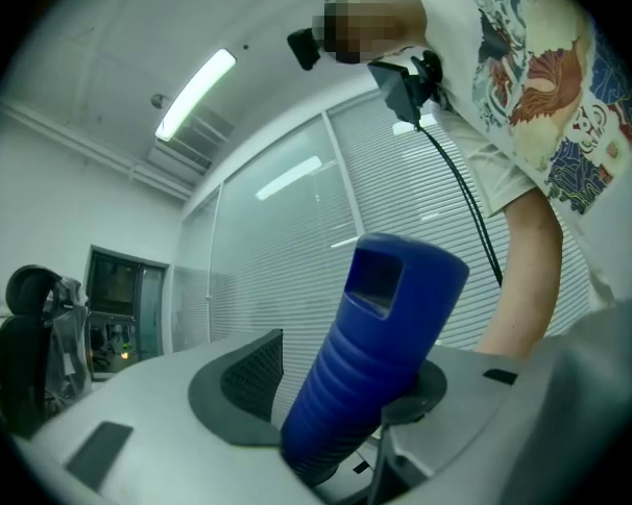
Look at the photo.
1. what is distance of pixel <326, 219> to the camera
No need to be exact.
82 cm
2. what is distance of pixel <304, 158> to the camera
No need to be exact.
104 cm
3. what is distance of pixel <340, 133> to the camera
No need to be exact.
96 cm
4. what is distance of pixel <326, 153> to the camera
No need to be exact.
95 cm
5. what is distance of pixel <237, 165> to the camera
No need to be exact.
160 cm
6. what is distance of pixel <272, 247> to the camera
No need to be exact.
97 cm
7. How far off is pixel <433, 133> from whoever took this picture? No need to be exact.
64 cm
